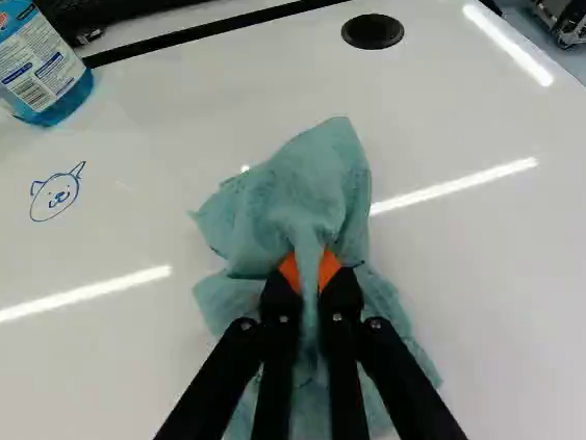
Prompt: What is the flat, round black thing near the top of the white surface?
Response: It looks like a round black cap or hole cover set into the tabletop.

Prompt: Of the small blue face drawing at [55, 192] and the spot at [94, 115], which one is farther from the camera?
Response: spot at [94, 115]

Prompt: What's the camera's distance to the teal-green towel at [314, 179]? [meters]
Response: 0.160

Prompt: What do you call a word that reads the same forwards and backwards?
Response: A palindrome

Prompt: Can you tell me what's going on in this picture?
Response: A black gripper with orange tips is pinching a crumpled teal cloth on a glossy white table, with a bottle of blue liquid and a little animal face drawn in blue nearby.

Prompt: distance from camera to the spot at [376, 160]? [meters]
Response: 0.253

Prompt: How far is the teal-green towel at [314, 179] located from the small blue face drawing at [55, 192]? [meters]
Response: 0.303

